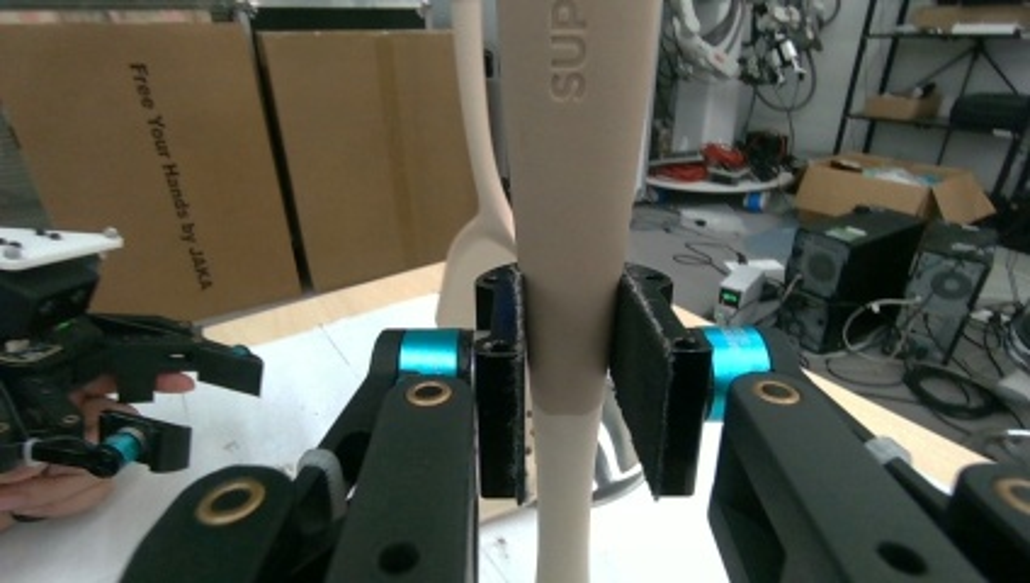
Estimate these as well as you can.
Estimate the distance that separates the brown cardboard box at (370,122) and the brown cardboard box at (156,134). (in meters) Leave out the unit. 0.643
